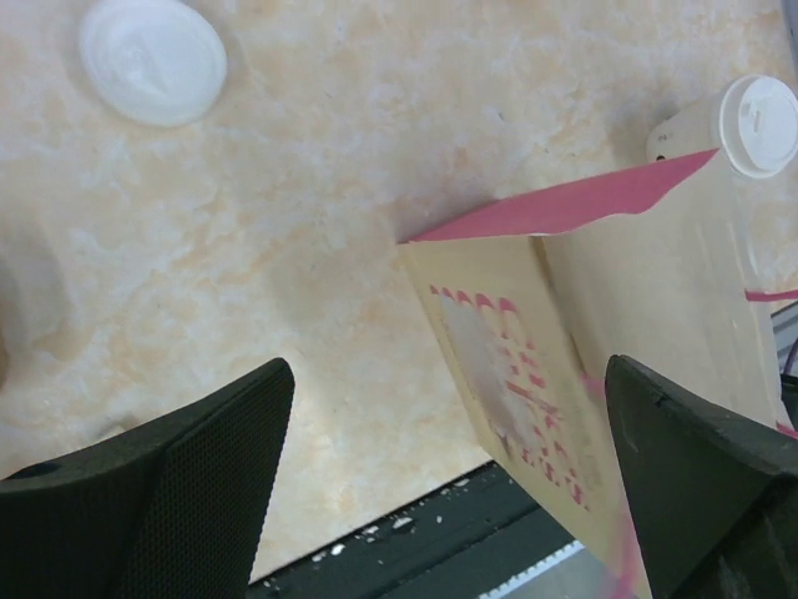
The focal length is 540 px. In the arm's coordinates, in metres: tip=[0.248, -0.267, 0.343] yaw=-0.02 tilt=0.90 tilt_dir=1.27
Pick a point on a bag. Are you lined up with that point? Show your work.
Bag: pixel (592, 268)
Going straight down, the gripper lands at: (321, 315)
Error right in the picture: about 0.078 m
Error up in the picture: about 0.031 m
Picture right, in the arm's axes = (cos(yaw), sin(yaw)) = (cos(-0.02), sin(-0.02)) = (1.000, -0.020)
Picture up, in the arm's axes = (-sin(yaw), cos(yaw)) = (0.020, 1.000)
Move = error right * picture right + error up * picture up = 0.078 * (1.000, -0.020) + 0.031 * (0.020, 1.000) = (0.079, 0.029) m
Target = tip + move = (0.248, -0.267) + (0.079, 0.029) = (0.327, -0.238) m
Length of the move = sqrt(0.079^2 + 0.029^2) = 0.084 m
Lined up (within 0.02 m)? 0.084 >= 0.02, so no
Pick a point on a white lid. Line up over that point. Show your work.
White lid: pixel (151, 46)
Going straight down, the gripper lands at: (321, 315)
Error right in the picture: about -0.125 m
Error up in the picture: about 0.197 m
Picture right, in the arm's axes = (cos(yaw), sin(yaw)) = (cos(-0.02), sin(-0.02)) = (1.000, -0.020)
Picture up, in the arm's axes = (-sin(yaw), cos(yaw)) = (0.020, 1.000)
Move = error right * picture right + error up * picture up = -0.125 * (1.000, -0.020) + 0.197 * (0.020, 1.000) = (-0.121, 0.200) m
Target = tip + move = (0.248, -0.267) + (-0.121, 0.200) = (0.127, -0.067) m
Length of the move = sqrt((-0.121)^2 + 0.200^2) = 0.234 m
Already lined up (within 0.02 m)? 0.234 >= 0.02, so no
